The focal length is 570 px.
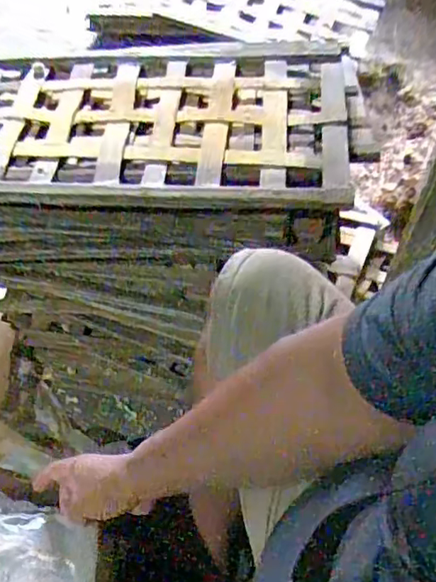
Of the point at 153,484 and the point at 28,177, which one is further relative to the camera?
the point at 28,177

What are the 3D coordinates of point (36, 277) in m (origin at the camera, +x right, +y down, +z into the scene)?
(-0.294, -0.019, 0.919)

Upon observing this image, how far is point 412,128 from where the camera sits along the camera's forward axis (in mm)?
1588

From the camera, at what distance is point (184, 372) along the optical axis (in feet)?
3.266

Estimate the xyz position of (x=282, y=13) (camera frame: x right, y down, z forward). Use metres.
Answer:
(0.152, -0.673, 1.649)

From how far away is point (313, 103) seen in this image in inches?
35.26

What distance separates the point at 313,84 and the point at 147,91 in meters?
0.237

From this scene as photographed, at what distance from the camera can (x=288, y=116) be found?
853 mm

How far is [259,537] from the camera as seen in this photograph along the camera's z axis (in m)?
0.511

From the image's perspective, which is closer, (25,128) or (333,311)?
(333,311)

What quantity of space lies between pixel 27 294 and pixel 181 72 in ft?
1.356

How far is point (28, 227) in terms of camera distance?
0.823m

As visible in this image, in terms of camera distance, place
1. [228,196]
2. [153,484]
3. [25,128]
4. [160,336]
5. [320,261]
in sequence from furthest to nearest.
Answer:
[320,261] → [160,336] → [25,128] → [228,196] → [153,484]

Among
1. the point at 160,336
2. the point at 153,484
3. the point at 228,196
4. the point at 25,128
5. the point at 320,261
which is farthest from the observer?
the point at 320,261

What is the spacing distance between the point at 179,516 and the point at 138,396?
0.497m

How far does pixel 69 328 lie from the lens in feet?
3.195

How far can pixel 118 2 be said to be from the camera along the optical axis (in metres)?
2.226

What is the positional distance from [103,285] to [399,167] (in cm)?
86.2

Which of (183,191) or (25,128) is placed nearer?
(183,191)

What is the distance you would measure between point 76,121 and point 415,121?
103.6 cm

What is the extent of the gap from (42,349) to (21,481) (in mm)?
245

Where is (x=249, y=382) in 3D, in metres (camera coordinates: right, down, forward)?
(0.027, 0.083, 0.503)

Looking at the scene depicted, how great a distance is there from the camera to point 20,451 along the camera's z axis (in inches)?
34.89
